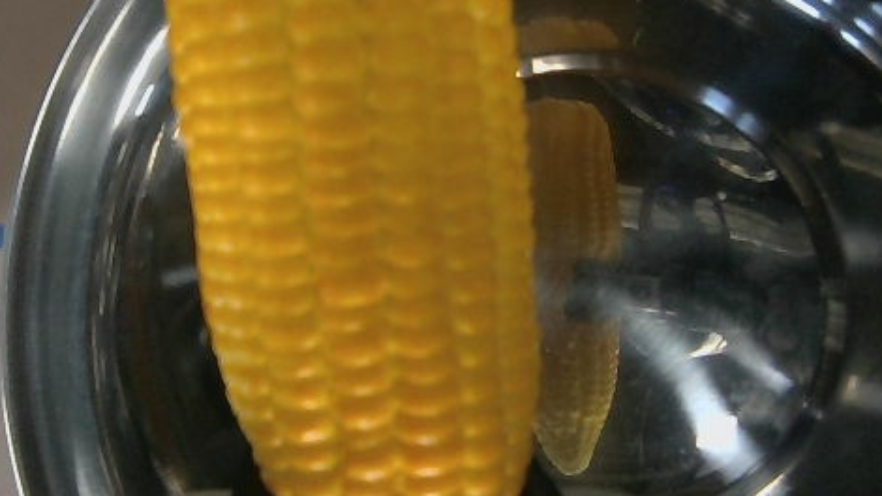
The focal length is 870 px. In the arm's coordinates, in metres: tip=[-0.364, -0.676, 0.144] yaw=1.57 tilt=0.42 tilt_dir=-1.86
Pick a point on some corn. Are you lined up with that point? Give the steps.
Corn: at (349, 91)
Spot straight below the gripper: (378, 452)
Gap right in the picture ≈ 0.014 m, after correcting for the viewing angle (in raw pixels, the point is left of the landing spot)
Gap up in the picture ≈ 0.063 m
Picture right, in the arm's axes = (cos(yaw), sin(yaw)) = (cos(1.57), sin(1.57)) = (0.001, 1.000)
Picture up, in the arm's axes = (-sin(yaw), cos(yaw)) = (-1.000, 0.001)
Move = gap right × picture right + gap up × picture up = 0.014 × (0.001, 1.000) + 0.063 × (-1.000, 0.001) = (-0.063, 0.014) m
Target = tip + move = (-0.364, -0.676) + (-0.063, 0.014) = (-0.427, -0.662) m
Length of the move = √((-0.063)² + 0.014²) = 0.065 m
Lined up (within 0.02 m)? 0.065 ≥ 0.02, so no
